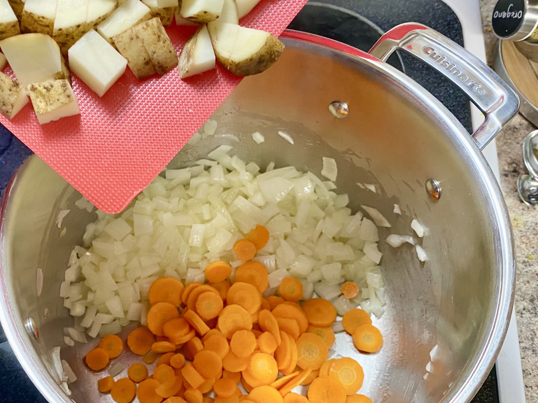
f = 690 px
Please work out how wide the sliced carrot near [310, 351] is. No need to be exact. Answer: around 2 cm
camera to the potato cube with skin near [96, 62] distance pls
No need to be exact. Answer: around 31 cm
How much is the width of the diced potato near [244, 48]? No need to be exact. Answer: around 2 cm
